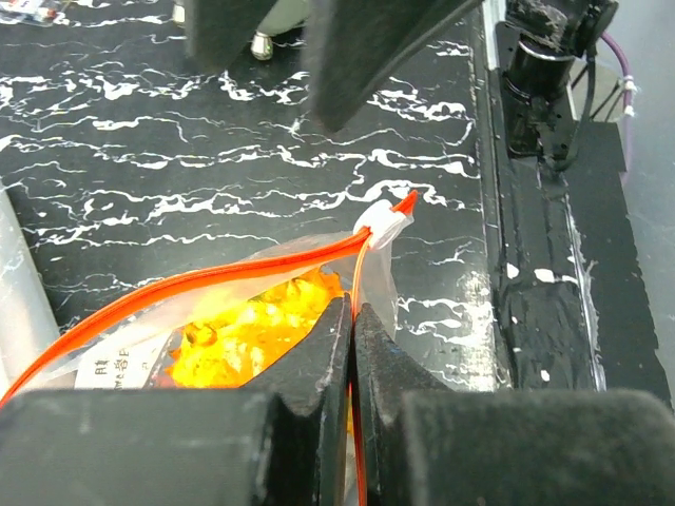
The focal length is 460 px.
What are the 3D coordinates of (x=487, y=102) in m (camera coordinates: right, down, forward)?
(0.166, -0.166, 0.495)

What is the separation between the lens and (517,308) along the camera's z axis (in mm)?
389

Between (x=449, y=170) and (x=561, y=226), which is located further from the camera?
(x=449, y=170)

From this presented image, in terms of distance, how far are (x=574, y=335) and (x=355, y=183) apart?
244 millimetres

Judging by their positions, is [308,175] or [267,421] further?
[308,175]

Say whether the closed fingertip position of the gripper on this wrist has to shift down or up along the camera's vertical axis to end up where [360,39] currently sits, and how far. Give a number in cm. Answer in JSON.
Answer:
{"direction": "up", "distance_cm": 7.4}

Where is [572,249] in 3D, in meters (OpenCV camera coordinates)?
(0.217, -0.003, 0.409)

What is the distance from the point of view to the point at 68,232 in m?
0.464

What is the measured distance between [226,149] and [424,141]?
21.1 cm

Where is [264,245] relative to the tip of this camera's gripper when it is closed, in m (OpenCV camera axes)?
(-0.074, -0.028, 0.290)

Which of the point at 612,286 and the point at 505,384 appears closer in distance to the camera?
the point at 505,384

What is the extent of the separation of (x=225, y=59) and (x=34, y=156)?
44.8 cm

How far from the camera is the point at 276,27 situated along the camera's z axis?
0.519m

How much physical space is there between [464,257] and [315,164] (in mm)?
179

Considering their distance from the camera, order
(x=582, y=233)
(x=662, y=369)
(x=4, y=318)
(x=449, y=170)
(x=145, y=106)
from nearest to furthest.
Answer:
(x=4, y=318), (x=662, y=369), (x=582, y=233), (x=449, y=170), (x=145, y=106)

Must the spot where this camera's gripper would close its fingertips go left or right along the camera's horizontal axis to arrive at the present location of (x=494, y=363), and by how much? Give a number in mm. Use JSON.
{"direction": "right", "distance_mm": 125}

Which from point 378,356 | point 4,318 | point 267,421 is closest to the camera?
point 267,421

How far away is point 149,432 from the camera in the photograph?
0.033 meters

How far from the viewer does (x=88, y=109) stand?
540mm

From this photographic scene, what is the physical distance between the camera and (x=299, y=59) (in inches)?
21.54

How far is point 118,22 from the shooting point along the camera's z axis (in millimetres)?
607

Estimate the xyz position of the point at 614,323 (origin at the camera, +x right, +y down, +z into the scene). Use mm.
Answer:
(235, 59, 373)

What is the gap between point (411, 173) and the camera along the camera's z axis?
0.461m

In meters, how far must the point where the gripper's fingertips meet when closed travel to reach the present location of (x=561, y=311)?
0.303

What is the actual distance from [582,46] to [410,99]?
0.578 ft

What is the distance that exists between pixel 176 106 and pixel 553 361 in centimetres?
47.2

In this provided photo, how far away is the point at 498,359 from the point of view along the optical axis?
37.2 cm
